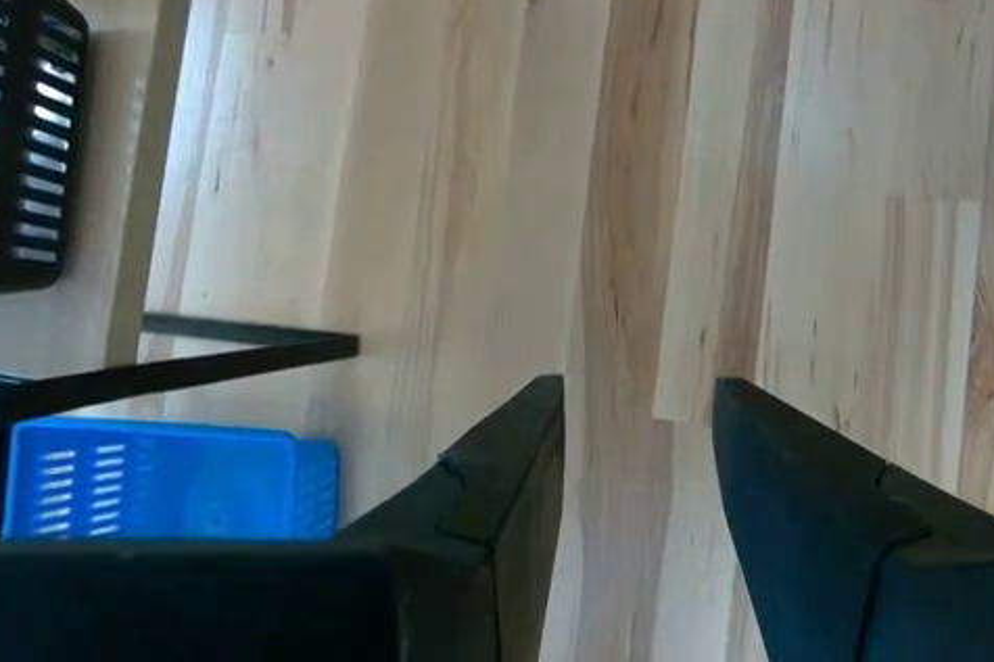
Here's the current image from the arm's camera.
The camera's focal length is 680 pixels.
Was the camera aimed too far left to have the blue basket near [113, 481] centred?
(1) no (2) yes
Answer: (1)
Stitching this image onto the left end of a panorama, would the blue basket near [113, 481] sit nearer the stitch line than the far edge?
(1) no (2) yes
Answer: (1)
